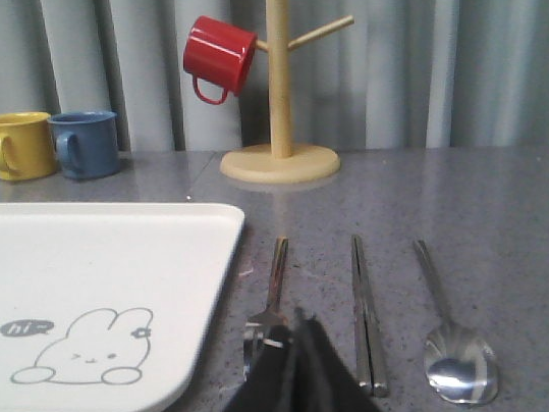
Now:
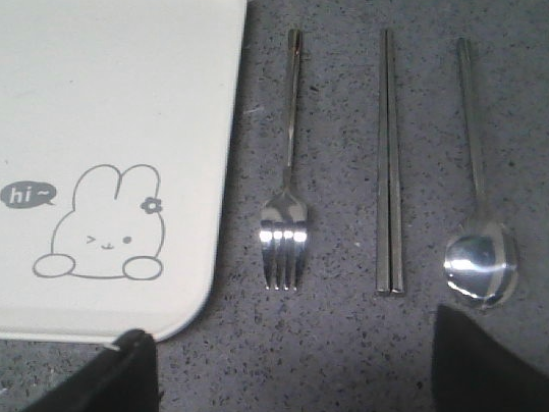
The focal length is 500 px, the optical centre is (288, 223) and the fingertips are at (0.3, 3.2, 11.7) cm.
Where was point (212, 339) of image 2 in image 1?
out of view
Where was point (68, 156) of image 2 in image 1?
[73, 304]
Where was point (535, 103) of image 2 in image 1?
[485, 273]
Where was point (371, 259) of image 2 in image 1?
[352, 369]
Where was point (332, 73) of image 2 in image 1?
[312, 259]
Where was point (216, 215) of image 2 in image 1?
[200, 334]
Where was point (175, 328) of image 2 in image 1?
out of view
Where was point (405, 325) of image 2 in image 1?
out of view
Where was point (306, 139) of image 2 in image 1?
[289, 293]
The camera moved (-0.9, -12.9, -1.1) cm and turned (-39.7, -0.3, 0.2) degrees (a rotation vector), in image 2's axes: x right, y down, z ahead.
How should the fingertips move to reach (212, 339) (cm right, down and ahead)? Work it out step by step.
Same point in image 1: out of view, so can't triangulate
Estimated depth ~ 24.6 cm
Right of the camera = (x - centre x) * depth / focal length = (212 - 288) * 24.6 / 500 = -3.7 cm
Down from the camera = (y - centre y) * depth / focal length = (339 - 223) * 24.6 / 500 = 5.7 cm
From the fingertips = (right, down, depth) - fingertips = (-3.7, 5.7, 24.6) - (0.3, 3.2, 11.7) = (-4.0, 2.5, 12.9) cm
If I closed now, would that point be between the fingertips? no
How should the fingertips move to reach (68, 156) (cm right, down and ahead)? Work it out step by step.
Same point in image 1: (73, 304)
Lens distortion: small
Without the rotation = (73, 304) rotated by (39.7, 0.3, -0.2) degrees = (45, -70)
Parallax in y = -70 - 156 = -226 px
Pixels from centre = -70 - 223 = -293 px
Depth = (focal length * move down - pixels from centre * move ahead) / parallax = (500 * (-12.9) - (-293) * (-1.1)) / (-226) = (-6450 - 322.3) / (-226) = -6772.3 / (-226) = 30.0 cm
Right of the camera ~ -13.0 cm
Down from the camera ~ -4.0 cm
From the fingertips = (right, down, depth) - fingertips = (-13.0, -4.0, 30.0) - (0.3, 3.2, 11.7) = (-13.3, -7.2, 18.3) cm
If I closed now, would that point be between the fingertips? no
